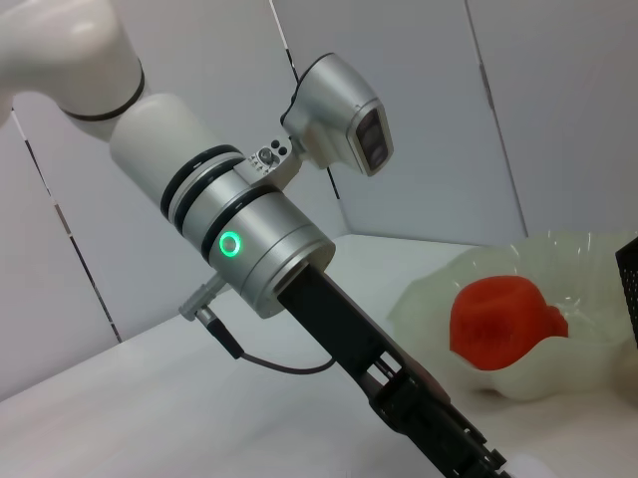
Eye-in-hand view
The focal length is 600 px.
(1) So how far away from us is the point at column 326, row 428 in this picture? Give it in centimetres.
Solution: 46.7 cm
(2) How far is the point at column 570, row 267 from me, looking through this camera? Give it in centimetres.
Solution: 51.5 cm
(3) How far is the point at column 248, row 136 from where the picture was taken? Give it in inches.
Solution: 36.1 in
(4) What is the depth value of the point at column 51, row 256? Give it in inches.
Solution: 32.1 in
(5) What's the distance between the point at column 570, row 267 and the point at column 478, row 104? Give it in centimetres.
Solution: 21.7 cm
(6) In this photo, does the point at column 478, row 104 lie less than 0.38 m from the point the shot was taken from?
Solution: no
